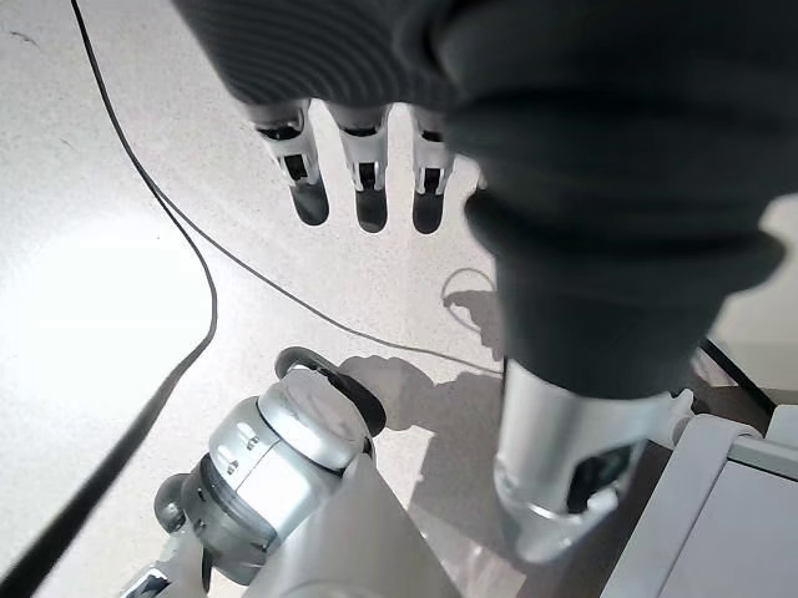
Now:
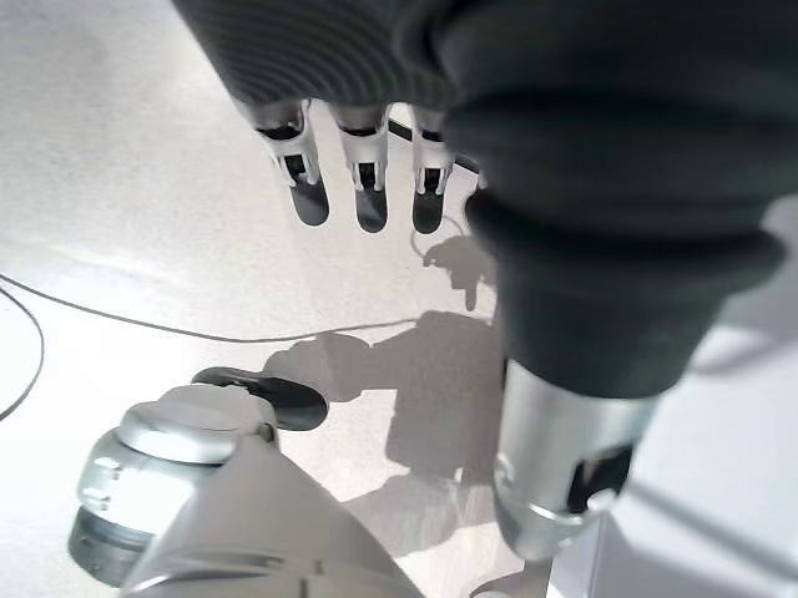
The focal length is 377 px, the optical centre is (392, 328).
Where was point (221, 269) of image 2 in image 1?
[342, 264]
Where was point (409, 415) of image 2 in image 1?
[457, 461]
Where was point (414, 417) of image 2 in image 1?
[461, 465]
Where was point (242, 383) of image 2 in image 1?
[323, 371]
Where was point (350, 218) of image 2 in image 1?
[469, 257]
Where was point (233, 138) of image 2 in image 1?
[395, 156]
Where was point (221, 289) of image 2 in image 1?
[335, 282]
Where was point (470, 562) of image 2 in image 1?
out of view
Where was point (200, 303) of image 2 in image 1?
[313, 287]
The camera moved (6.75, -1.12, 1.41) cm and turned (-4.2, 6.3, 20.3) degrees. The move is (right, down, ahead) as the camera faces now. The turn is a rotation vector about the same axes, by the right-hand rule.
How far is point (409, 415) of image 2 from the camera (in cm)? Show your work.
Match in image 1: (457, 461)
Lens distortion: small
With the camera's turn undone = (457, 461) rotated by (4.2, -6.3, -20.3) degrees = (450, 407)
Disparity in x = 450 − 409 = 41 px
Pixels from centre = 450 − 392 = 58 px
Depth = (focal length × move right − pixels from centre × move ahead) ÷ disparity = (377 × 6.75 − 58 × 1.41) ÷ 41 = (2544.75 − 81.78) ÷ 41 = 2462.97 ÷ 41 = 60.1 cm
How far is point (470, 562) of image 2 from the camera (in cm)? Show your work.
Match in image 1: out of view, so can't triangulate
Depth ≈ 62.4 cm
